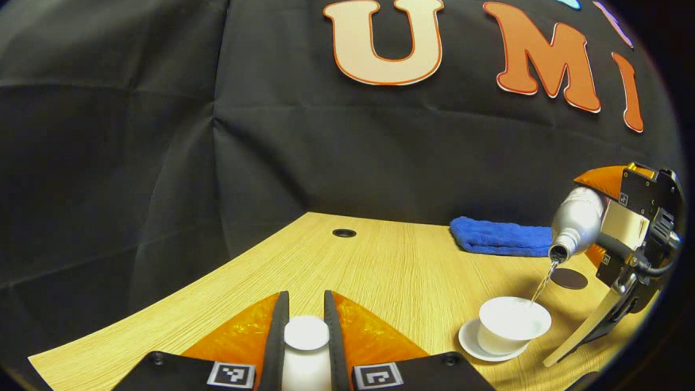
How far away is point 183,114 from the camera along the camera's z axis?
494mm

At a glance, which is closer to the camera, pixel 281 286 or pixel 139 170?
pixel 281 286

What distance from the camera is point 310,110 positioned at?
644 millimetres

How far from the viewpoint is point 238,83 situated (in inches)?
23.92

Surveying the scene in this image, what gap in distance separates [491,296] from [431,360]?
1.102 ft

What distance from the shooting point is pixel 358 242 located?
0.55 m

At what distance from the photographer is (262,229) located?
72.7 cm

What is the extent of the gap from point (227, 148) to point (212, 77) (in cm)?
24.3

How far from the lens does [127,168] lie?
1.159 ft

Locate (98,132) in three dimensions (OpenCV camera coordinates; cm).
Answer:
(-43.3, -13.1, 27.4)

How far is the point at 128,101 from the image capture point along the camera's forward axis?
1.065 feet

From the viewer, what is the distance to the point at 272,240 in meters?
0.51

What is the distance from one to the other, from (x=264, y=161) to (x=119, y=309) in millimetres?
577

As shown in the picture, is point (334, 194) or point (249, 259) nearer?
point (249, 259)

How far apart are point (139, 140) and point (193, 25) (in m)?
0.40

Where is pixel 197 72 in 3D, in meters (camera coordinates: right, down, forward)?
(-0.375, -0.370, 0.505)

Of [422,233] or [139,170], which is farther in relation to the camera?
[422,233]

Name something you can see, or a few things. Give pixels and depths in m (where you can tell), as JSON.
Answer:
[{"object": "folded blue cloth", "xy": [499, 236], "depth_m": 0.506}, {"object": "silver water bottle", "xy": [575, 222]}, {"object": "dark round coaster", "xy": [569, 280]}, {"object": "open white teacup", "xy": [512, 325]}, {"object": "wooden counter", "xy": [381, 266], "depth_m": 0.434}, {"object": "white teacup lid", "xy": [305, 354], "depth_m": 0.089}]
